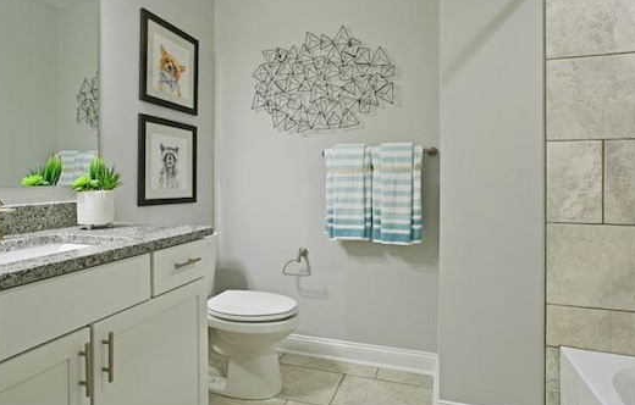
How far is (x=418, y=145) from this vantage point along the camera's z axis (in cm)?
216

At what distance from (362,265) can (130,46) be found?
5.70ft

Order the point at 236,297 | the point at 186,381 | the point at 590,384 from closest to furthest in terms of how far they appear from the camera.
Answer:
the point at 590,384, the point at 186,381, the point at 236,297

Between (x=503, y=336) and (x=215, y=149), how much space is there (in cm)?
205

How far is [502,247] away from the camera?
1643 mm

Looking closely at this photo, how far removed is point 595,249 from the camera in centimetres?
153

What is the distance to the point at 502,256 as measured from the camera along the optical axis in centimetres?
164

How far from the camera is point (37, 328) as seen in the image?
944 mm

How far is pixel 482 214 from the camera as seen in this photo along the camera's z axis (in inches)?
65.8

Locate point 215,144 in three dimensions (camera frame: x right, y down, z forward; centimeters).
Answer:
(-71, -40, 270)

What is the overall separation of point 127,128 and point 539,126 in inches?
74.6

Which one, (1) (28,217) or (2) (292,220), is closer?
(1) (28,217)

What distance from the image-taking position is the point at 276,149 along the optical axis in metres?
2.55

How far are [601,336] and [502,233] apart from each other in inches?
20.7

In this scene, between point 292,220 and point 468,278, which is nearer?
point 468,278

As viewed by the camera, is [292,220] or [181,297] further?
[292,220]

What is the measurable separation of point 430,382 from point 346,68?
74.0 inches

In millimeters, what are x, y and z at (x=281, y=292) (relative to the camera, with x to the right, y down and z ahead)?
(-237, 590, 2567)

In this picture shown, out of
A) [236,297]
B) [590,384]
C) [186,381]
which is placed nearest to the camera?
[590,384]

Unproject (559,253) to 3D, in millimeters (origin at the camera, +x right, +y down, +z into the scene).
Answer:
(977, 204, 1569)

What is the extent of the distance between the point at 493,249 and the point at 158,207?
1.74 meters

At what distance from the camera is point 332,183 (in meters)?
2.26

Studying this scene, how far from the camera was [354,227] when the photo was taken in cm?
223
